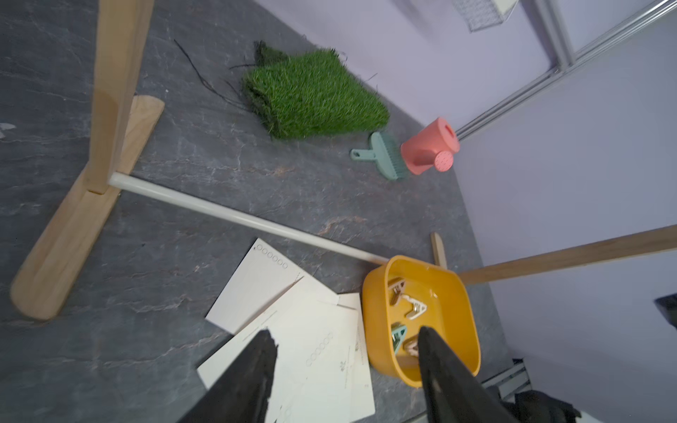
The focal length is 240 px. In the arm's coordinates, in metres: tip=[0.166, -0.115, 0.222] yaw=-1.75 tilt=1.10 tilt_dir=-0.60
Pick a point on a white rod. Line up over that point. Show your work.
White rod: pixel (123, 181)
Spot straight below the gripper: (214, 342)
Error right in the picture ≈ -0.114 m
Error up in the picture ≈ 0.129 m
Picture right, in the arm's axes = (cos(yaw), sin(yaw)) = (cos(-1.75), sin(-1.75)) = (-0.178, -0.984)
Picture up, in the arm's axes = (-sin(yaw), cos(yaw)) = (0.984, -0.178)
Move = error right × picture right + error up × picture up = -0.114 × (-0.178, -0.984) + 0.129 × (0.984, -0.178) = (0.147, 0.089) m
Goal = tip + move = (0.166, -0.115) + (0.147, 0.089) = (0.313, -0.026) m
Distance to move = √(0.147² + 0.089²) = 0.172 m
Lined up before the move (within 0.02 m)? 0.172 ≥ 0.02, so no
